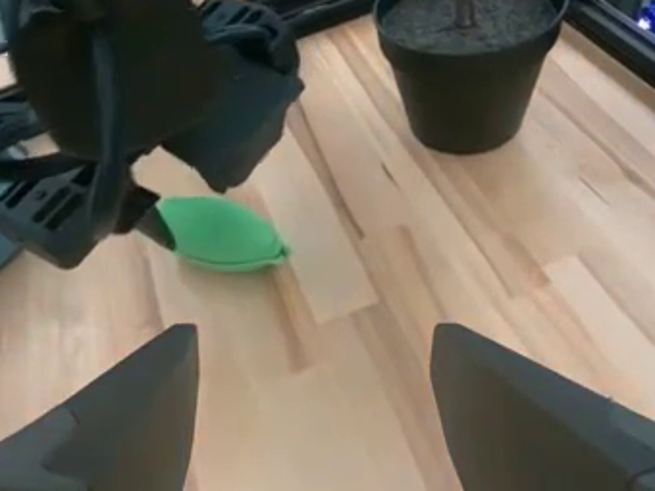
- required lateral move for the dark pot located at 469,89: right
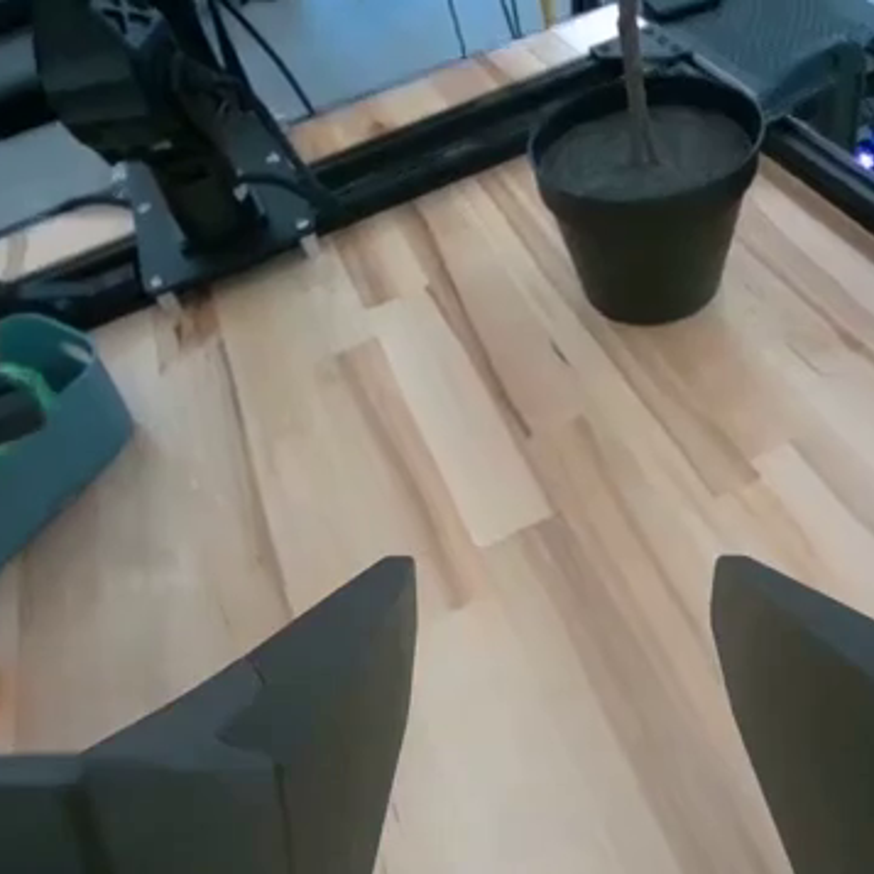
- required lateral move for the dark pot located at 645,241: right
